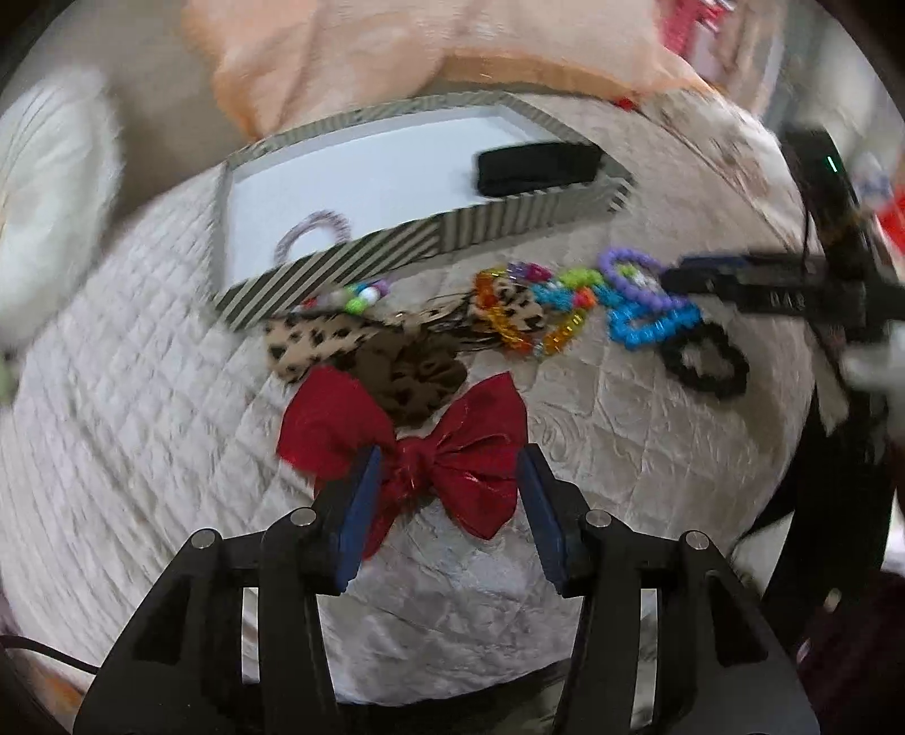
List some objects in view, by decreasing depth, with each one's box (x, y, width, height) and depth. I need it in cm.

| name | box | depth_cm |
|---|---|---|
| purple beaded bracelet | [598, 248, 91, 65] | 20.7 |
| orange beaded bracelet | [475, 269, 111, 89] | 18.3 |
| striped box | [214, 90, 420, 240] | 18.0 |
| blue beaded bracelet | [609, 302, 92, 49] | 17.6 |
| black hair tie | [658, 322, 92, 78] | 17.4 |
| brown scrunchie | [337, 330, 130, 97] | 15.9 |
| red bow | [277, 366, 250, 191] | 13.8 |

